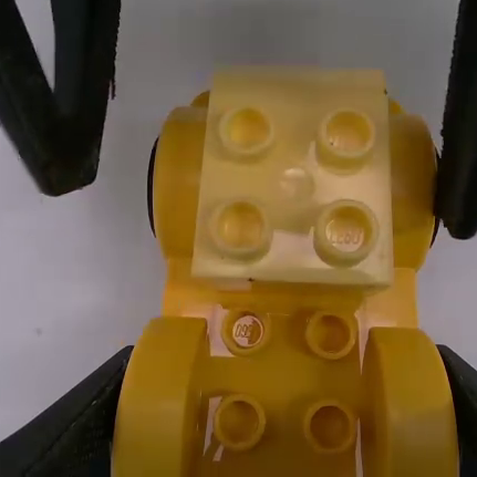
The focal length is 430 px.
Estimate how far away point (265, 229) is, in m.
0.070
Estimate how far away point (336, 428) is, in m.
0.060
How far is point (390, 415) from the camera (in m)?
0.069
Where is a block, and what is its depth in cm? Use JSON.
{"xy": [294, 206], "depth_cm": 7.2}
